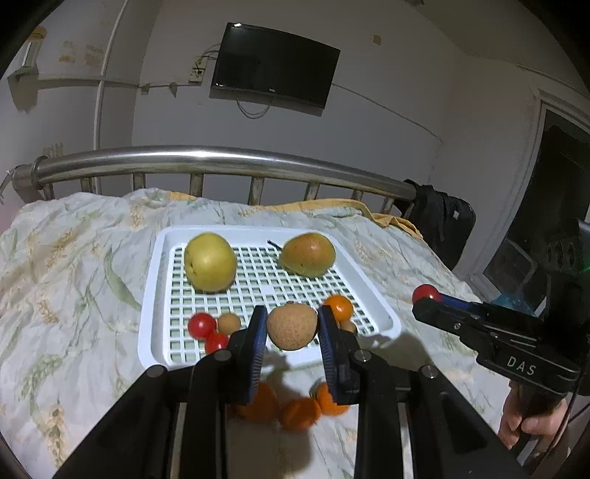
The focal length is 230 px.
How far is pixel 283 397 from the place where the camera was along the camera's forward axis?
0.196m

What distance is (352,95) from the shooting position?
4.315ft

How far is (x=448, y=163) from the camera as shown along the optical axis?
5.766 feet

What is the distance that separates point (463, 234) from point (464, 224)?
0.174 feet

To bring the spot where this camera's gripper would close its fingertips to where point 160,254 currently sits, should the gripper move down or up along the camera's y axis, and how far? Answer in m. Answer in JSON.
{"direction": "up", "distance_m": 0.035}

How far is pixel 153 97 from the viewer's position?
3.128 ft

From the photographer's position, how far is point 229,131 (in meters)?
1.275

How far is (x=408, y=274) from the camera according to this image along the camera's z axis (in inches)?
17.38

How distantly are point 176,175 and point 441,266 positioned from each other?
1.481 meters

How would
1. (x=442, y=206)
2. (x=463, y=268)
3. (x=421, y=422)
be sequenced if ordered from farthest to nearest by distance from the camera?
(x=463, y=268) > (x=442, y=206) > (x=421, y=422)

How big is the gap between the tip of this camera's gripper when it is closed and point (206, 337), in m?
0.126

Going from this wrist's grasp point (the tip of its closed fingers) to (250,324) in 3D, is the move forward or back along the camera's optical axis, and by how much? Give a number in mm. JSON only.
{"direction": "back", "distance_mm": 28}

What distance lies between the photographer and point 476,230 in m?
1.578

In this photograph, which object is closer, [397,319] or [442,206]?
[397,319]

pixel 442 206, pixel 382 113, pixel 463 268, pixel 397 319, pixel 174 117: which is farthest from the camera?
pixel 463 268

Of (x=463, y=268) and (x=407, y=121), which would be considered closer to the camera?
(x=407, y=121)

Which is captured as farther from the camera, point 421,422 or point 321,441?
point 321,441

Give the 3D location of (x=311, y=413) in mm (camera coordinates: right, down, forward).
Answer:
(18, 141, 165)

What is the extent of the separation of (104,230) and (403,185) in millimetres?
784

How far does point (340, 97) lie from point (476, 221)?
1.599 m

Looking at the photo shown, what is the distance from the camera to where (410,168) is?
1847 mm

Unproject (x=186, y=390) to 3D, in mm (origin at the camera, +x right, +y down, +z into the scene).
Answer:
(-38, 49, 64)

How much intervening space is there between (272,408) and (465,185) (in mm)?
2358

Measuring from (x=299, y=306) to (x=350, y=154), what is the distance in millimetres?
1756

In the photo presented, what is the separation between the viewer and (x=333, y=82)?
1228 millimetres

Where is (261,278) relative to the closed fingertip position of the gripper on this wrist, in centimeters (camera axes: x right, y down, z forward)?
(-4.4, 0.0, 19.7)

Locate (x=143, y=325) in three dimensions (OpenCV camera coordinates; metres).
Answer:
(-0.149, 0.071, 0.185)
